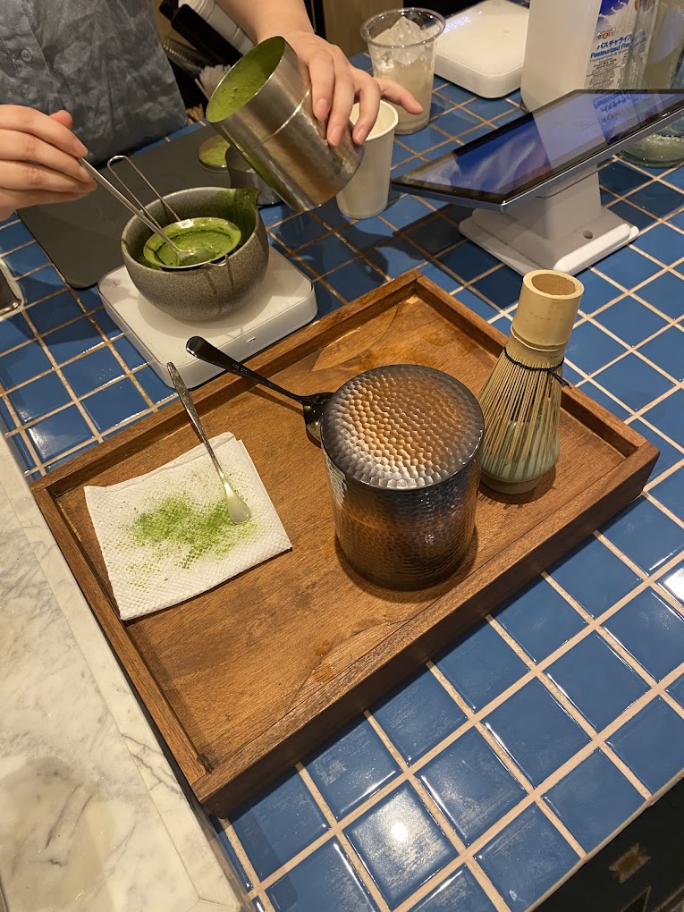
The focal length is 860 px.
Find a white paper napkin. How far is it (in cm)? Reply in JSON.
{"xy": [181, 528], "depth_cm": 50.4}
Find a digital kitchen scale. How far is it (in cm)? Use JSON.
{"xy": [223, 332], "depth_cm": 60.1}
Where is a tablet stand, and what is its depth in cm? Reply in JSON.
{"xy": [552, 229], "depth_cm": 64.0}
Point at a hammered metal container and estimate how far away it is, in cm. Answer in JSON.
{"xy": [403, 473], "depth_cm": 40.0}
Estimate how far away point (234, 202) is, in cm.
59.8
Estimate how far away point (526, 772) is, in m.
0.43
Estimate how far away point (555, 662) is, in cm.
46.0
